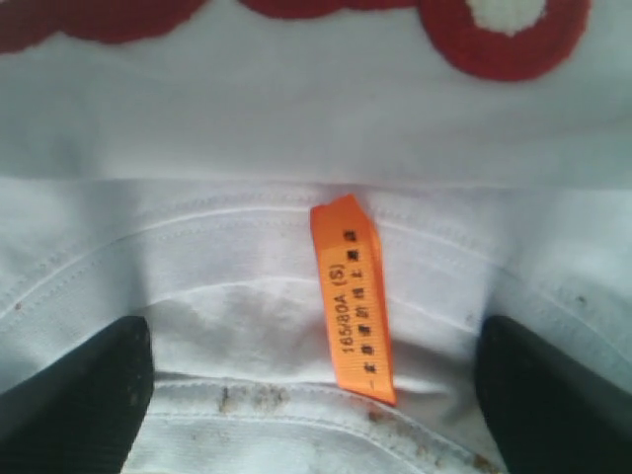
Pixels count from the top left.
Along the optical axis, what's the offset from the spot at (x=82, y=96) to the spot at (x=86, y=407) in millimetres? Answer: -26
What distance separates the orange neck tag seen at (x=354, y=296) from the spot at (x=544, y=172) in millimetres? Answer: 50
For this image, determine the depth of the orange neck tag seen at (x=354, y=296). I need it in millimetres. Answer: 106
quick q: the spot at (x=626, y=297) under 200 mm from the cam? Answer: Yes.
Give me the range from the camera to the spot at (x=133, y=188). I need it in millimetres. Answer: 116
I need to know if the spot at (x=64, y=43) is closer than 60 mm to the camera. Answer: No.
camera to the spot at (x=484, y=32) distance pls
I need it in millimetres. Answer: 103
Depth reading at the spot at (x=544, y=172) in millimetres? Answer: 107
